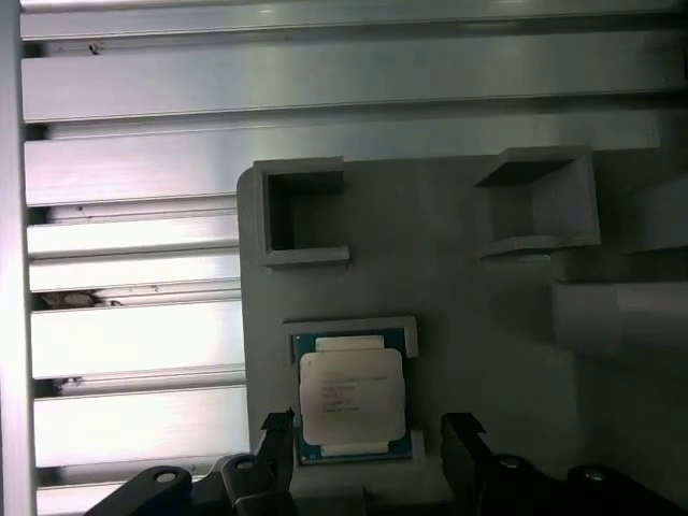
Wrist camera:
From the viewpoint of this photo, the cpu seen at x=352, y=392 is 17.5 centimeters away.
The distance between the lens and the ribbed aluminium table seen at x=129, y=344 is 19.4 centimeters.
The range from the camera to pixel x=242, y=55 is 20.1 centimeters.
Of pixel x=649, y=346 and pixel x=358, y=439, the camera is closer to pixel x=649, y=346.
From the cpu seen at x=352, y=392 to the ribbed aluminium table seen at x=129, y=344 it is 10.5 centimeters.
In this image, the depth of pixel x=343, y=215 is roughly 19.3 centimeters.
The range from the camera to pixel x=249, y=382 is 18.8 centimeters.
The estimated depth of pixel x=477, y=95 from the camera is 20.3 centimeters.
